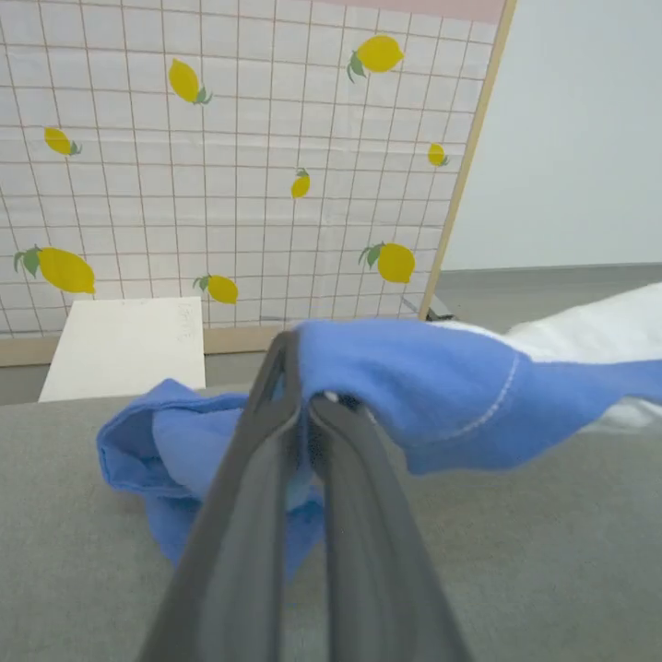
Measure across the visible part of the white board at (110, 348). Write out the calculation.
Actual size ≈ 22.2 cm
Opposite edges: (56, 351), (202, 344)
Size in pixels = √((202 - 56)² + (351 - 344)²) = 146 px
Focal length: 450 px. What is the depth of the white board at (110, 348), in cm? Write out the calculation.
Depth = focal length · actual size / size in pixels = 450 · 22.2 / 146 = 68.4 cm
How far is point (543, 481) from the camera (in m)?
0.287
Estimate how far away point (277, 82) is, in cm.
65.7
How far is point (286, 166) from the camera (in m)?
0.731
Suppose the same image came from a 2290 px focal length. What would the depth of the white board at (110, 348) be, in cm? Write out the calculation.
Depth = focal length · actual size / size in pixels = 2290 · 22.2 / 146 = 348.2 cm
